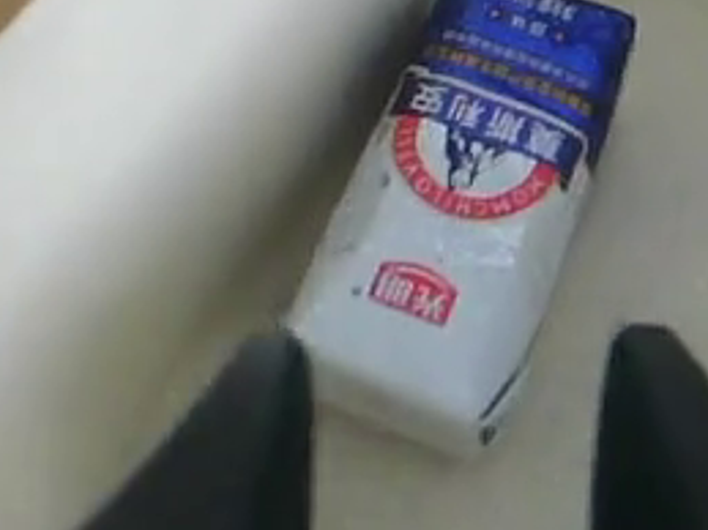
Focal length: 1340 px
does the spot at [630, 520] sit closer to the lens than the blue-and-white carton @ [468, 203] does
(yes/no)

Yes.

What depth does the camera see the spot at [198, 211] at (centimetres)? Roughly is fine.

Somewhere near 26 centimetres.

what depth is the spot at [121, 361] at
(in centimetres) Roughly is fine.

Depth: 26 centimetres.

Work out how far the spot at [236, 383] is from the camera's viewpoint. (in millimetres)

Roughly 105 millimetres from the viewpoint.

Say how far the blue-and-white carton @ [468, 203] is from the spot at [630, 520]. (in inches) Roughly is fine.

Roughly 7 inches in a straight line.

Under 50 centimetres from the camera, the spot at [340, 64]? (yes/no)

Yes.

